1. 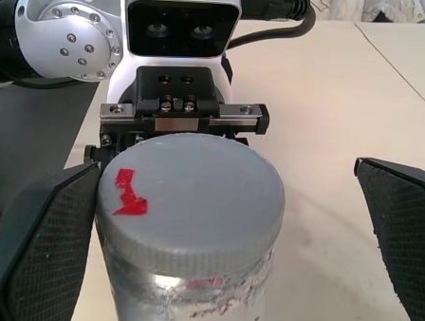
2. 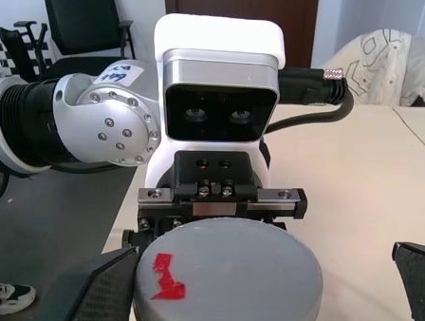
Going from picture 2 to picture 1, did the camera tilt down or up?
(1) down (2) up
1
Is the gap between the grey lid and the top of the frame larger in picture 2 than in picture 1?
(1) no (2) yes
2
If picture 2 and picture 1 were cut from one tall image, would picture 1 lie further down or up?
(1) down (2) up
1
